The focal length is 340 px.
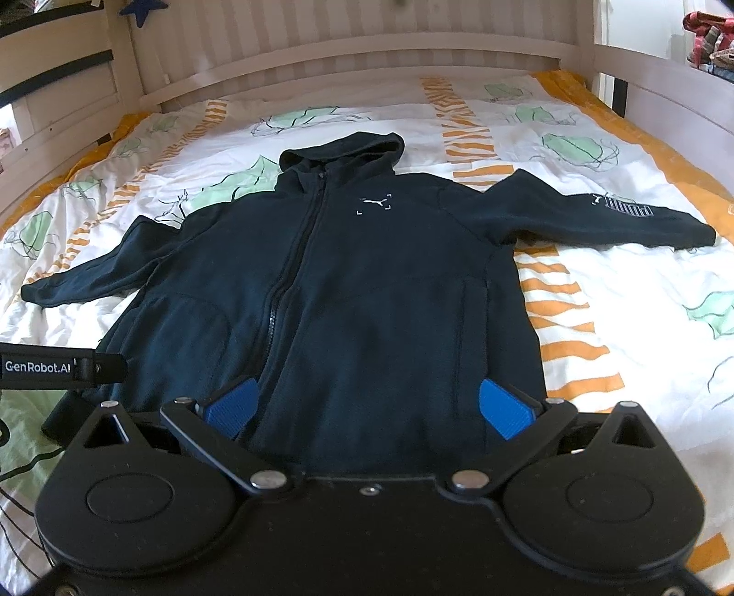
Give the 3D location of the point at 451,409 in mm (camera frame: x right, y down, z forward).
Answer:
(53, 72, 214)

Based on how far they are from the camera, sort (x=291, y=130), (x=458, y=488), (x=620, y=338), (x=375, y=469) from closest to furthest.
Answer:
(x=458, y=488) < (x=375, y=469) < (x=620, y=338) < (x=291, y=130)

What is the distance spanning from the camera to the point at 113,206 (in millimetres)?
667

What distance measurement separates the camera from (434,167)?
513 millimetres

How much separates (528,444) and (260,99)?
55.41 inches

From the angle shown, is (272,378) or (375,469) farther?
(272,378)

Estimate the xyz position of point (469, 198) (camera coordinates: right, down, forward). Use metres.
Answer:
(0.122, -0.127, 0.400)

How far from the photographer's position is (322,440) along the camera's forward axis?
20.9 centimetres

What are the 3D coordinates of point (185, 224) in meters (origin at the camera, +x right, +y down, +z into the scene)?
(-0.297, -0.120, 0.478)

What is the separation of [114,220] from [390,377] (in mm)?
732

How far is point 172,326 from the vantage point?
1.031 feet

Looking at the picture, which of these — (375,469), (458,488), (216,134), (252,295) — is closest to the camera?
(458,488)

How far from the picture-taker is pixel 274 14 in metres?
0.931

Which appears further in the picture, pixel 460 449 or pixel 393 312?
pixel 393 312

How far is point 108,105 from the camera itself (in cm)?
93.5

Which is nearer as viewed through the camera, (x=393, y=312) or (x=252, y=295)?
(x=393, y=312)

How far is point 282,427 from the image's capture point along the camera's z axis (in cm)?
21.9

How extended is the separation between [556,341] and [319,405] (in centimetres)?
19.0

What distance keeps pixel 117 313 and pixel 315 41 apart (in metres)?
1.211

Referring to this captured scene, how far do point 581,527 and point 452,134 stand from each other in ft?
2.335

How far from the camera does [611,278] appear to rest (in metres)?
0.285

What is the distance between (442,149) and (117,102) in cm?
141.6

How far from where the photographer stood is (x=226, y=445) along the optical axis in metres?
0.067
